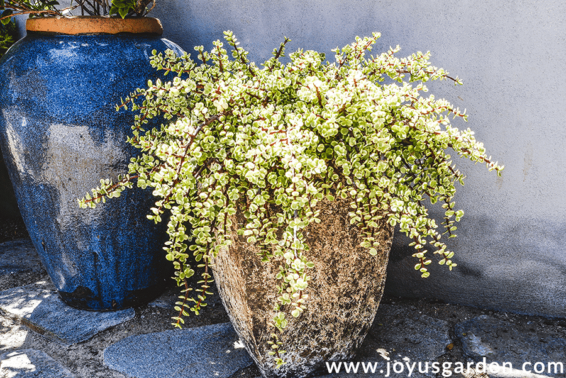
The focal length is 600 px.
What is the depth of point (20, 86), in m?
1.10
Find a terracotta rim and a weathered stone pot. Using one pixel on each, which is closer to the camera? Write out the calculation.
Terracotta rim: pixel (94, 24), depth ≈ 113.0 cm
Weathered stone pot: pixel (326, 290), depth ≈ 99.0 cm
Depths: 99.0 < 113.0
Closer: weathered stone pot
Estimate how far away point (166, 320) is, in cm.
121.9
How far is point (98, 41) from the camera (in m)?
1.13
